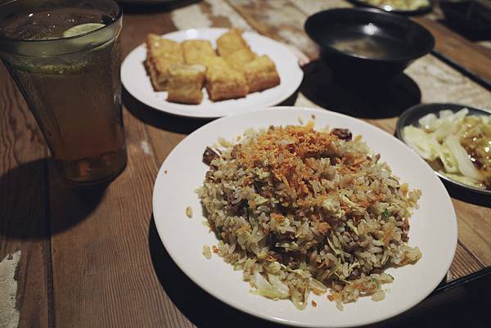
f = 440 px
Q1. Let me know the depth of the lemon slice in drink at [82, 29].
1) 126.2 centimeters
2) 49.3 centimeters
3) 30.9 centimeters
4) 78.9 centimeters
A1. 3

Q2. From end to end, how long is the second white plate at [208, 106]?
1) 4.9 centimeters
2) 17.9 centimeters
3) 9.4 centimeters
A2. 2

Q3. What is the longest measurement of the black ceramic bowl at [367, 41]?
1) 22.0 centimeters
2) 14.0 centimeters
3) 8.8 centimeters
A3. 2

